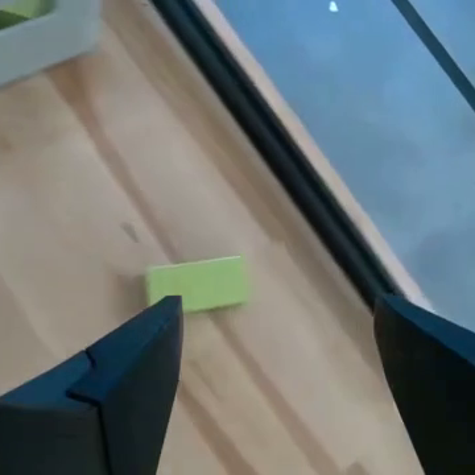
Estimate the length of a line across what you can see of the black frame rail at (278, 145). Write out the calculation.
True span ~ 2.5 cm
Edges: (262, 157), (290, 137)
Apparent span = sqrt((290 - 262)**2 + (157 - 137)**2) = 34 px
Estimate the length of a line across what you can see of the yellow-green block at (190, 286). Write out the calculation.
True span ~ 6.3 cm
Edges: (146, 293), (248, 279)
Apparent span = sqrt((248 - 146)**2 + (293 - 279)**2) = 103 px
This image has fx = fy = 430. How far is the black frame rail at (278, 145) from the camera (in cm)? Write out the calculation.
Depth = focal length * true span / apparent span = 430 * 2.5 / 34 = 31.6 cm
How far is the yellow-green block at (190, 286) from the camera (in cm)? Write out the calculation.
Depth = focal length * true span / apparent span = 430 * 6.3 / 103 = 26.3 cm
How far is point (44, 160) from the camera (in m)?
0.273
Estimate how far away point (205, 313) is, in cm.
27.7
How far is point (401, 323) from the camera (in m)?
0.090
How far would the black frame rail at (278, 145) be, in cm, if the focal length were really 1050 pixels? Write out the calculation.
Depth = focal length * true span / apparent span = 1050 * 2.5 / 34 = 77.2 cm
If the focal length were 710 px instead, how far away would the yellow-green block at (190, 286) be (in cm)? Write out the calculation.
Depth = focal length * true span / apparent span = 710 * 6.3 / 103 = 43.4 cm
